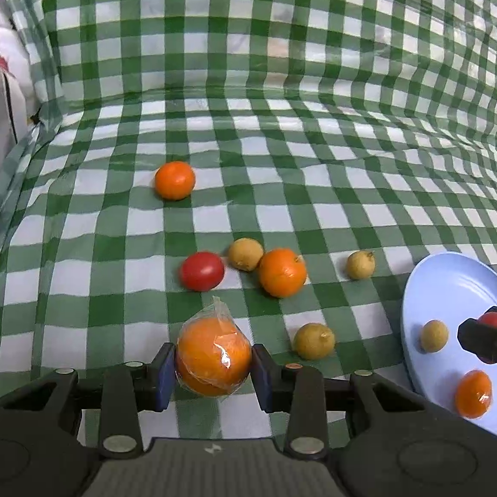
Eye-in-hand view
Could you tell me whether the orange fruit at (282, 269) would fit into a gap 8 cm wide? Format: JSON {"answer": true}
I want to know how far the big orange at (213, 352) is from the camera. (in cm) Format: JSON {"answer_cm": 13.4}
what's the real distance the yellow fruit at (315, 340) to the big orange at (213, 352)
(in cm) Format: JSON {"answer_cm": 10.4}
How far back from the lens is the orange fruit at (282, 269) in cm? Format: JSON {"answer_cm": 23.9}
Can you measure the orange fruit at (282, 269) to the light blue plate at (451, 288) in cm? Format: JSON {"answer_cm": 19.2}
